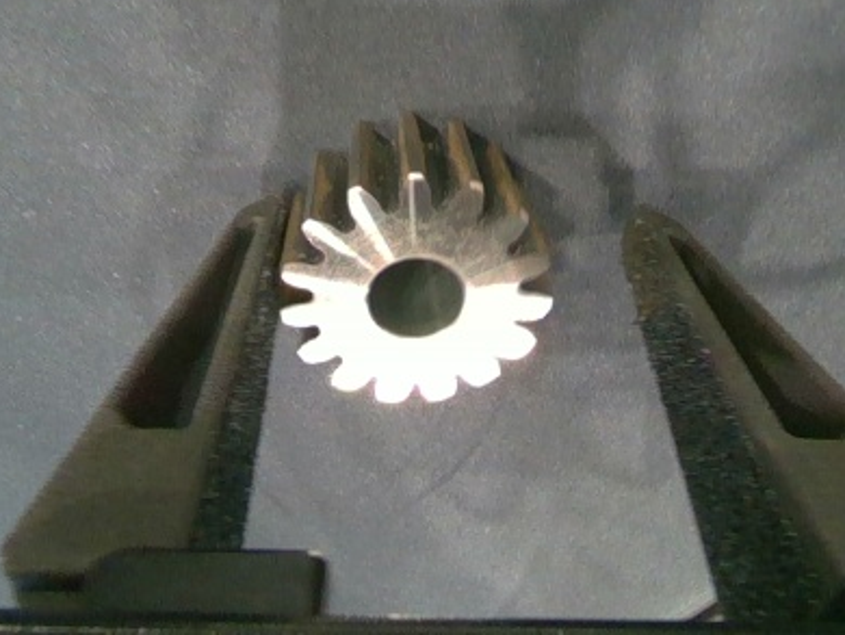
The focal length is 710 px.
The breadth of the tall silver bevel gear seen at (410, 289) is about 43 millimeters.
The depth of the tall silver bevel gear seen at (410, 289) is 114 millimeters.
